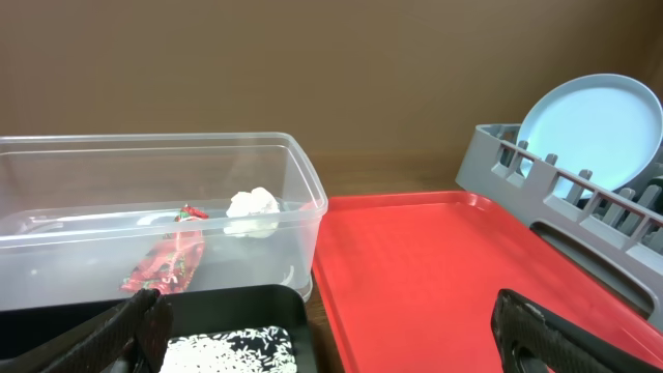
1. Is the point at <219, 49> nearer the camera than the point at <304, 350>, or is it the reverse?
point at <304, 350>
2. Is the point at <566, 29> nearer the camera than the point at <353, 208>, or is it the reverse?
point at <353, 208>
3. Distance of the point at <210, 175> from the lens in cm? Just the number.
41.4
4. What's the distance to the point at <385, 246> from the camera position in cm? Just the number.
40.4
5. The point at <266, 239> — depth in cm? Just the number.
26.9
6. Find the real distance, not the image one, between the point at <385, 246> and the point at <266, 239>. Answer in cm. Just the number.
18.1
